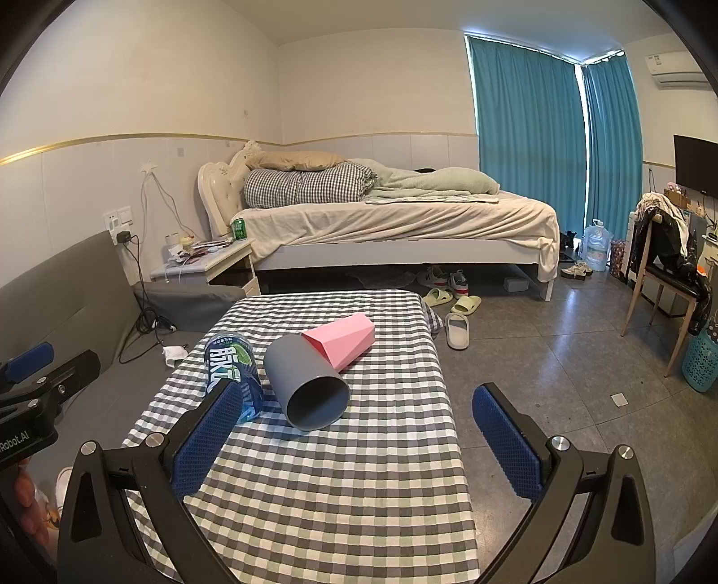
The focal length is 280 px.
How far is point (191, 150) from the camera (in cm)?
127.9
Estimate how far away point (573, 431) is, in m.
0.662
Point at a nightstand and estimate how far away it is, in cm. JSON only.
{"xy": [207, 265], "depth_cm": 106.6}
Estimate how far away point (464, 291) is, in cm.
156.3
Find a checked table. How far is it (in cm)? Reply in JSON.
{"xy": [323, 484], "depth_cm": 21.0}
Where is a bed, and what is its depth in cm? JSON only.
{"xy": [395, 224], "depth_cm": 142.8}
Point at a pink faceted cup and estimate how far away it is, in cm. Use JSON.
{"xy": [343, 338], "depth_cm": 34.1}
